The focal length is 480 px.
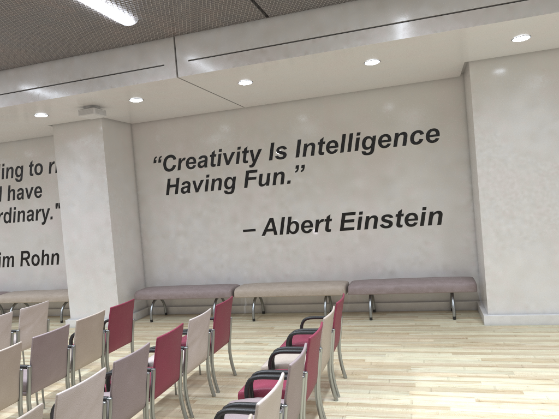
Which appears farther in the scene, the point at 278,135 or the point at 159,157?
the point at 159,157

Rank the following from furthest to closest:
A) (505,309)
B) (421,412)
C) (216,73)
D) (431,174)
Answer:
(431,174) → (505,309) → (216,73) → (421,412)

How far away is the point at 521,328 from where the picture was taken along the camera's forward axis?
6.17 metres

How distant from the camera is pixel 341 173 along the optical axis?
7.82m

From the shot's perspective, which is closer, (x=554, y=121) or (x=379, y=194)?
(x=554, y=121)

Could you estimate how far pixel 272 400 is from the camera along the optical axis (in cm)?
256

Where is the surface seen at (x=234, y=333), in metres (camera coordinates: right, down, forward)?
(-0.66, 1.81, 7.11)

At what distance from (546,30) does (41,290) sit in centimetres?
915

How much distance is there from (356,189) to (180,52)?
11.3 feet

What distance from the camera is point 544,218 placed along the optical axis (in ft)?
20.5

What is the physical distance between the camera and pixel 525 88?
6.24 m

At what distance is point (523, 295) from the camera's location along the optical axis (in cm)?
635

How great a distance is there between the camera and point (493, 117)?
636cm

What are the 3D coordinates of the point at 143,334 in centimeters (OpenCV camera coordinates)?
(-211, 192, 749)

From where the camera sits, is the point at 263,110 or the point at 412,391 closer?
the point at 412,391

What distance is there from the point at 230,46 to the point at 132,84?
1381mm

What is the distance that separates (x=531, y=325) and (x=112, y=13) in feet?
20.5

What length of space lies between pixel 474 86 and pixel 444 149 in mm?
1189

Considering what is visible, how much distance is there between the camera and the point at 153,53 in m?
6.03

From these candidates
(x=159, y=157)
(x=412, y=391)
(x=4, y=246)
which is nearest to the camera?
(x=412, y=391)

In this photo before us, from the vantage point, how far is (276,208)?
816 centimetres

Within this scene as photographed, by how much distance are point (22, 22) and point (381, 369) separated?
531 cm

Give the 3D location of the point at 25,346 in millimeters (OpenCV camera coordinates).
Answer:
(-2999, 1615, 5714)
